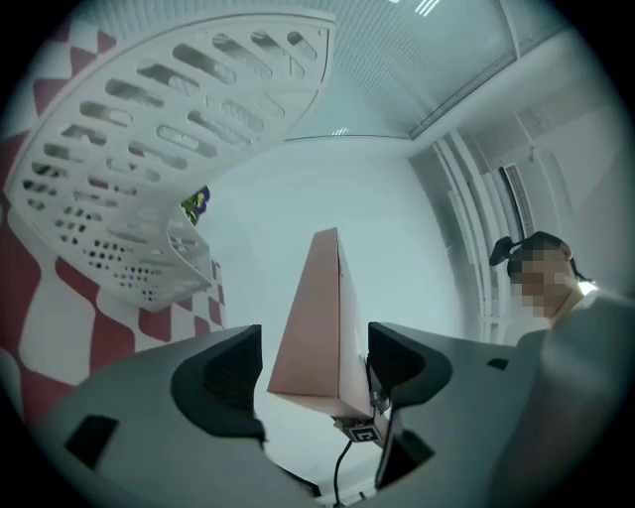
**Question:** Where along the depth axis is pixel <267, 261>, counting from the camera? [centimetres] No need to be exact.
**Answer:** about 86 centimetres

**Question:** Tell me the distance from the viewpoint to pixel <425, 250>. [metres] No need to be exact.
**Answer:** about 1.28 metres

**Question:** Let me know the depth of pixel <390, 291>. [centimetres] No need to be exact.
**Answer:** about 110 centimetres

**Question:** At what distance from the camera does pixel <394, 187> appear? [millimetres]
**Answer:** about 1232 millimetres

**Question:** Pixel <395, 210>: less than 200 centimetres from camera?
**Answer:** yes

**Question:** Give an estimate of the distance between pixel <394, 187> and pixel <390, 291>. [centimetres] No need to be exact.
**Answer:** about 93 centimetres

